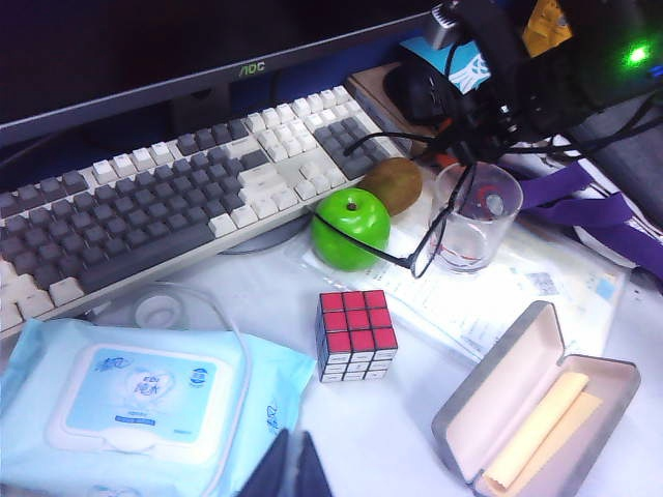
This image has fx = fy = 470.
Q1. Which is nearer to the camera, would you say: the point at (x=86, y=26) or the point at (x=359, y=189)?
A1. the point at (x=86, y=26)

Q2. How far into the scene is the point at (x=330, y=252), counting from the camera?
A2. 449 mm

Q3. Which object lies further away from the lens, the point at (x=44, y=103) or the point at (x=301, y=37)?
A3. the point at (x=301, y=37)

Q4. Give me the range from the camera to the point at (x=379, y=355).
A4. 379 mm

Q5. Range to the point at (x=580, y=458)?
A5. 359 mm

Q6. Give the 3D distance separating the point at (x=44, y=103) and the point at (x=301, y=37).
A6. 199 mm

